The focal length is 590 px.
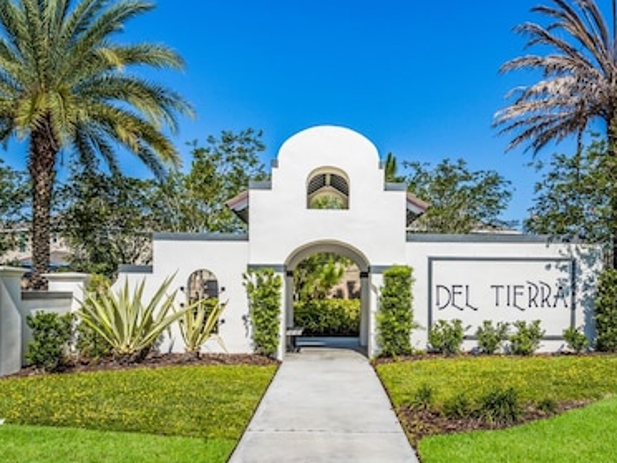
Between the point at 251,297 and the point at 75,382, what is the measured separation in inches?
188

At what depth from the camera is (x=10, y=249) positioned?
2079 cm

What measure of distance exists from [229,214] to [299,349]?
9.08 m

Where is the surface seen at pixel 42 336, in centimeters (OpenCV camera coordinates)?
(-538, 212, 1178)

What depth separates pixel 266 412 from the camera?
27.8 feet

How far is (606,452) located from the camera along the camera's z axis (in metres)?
6.43

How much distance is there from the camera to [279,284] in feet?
46.1

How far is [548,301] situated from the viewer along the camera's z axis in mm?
14918

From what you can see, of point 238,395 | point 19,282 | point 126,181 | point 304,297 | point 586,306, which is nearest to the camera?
point 238,395

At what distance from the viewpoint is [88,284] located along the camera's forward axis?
1423 cm

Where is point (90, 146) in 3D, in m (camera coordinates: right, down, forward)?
(-6.66, -2.55, 18.28)

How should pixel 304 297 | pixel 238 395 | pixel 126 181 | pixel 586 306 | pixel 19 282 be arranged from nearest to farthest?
pixel 238 395, pixel 19 282, pixel 586 306, pixel 126 181, pixel 304 297

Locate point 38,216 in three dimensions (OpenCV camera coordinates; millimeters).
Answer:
(-7080, -371, 15546)

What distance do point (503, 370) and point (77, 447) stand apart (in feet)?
26.9

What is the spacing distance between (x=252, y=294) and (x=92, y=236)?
979 centimetres

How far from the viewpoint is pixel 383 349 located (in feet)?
45.5

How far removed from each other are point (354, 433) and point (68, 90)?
12398mm

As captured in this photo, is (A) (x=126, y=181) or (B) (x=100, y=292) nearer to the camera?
(B) (x=100, y=292)

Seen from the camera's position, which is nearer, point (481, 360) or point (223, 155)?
point (481, 360)

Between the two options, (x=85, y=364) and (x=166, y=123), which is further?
(x=166, y=123)

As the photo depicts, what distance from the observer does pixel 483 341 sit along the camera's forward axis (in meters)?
14.4

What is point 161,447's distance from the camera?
21.4ft

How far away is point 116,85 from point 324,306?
32.1 feet
